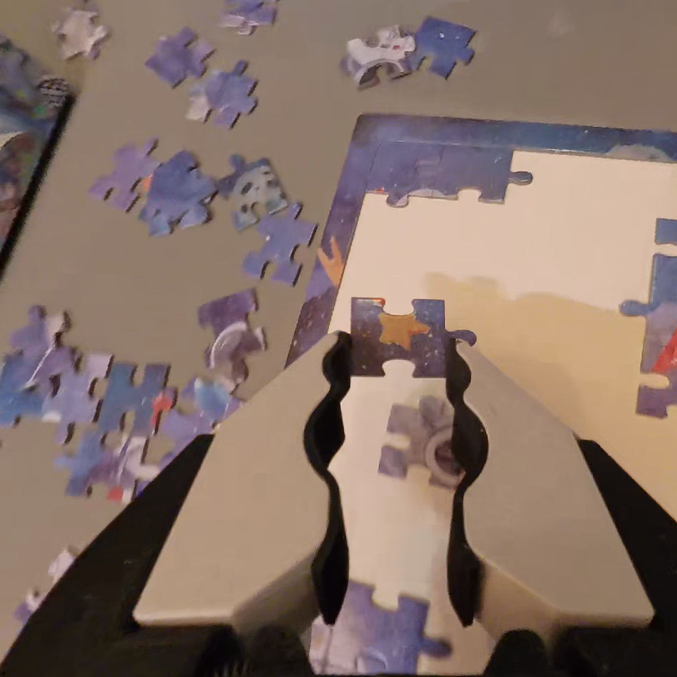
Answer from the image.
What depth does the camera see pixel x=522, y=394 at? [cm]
Roughly 10.2 centimetres
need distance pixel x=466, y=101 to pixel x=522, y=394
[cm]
Roughly 17.9 centimetres
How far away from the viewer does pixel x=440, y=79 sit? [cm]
Roughly 23.9 centimetres
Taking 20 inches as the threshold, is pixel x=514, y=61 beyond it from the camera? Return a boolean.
False
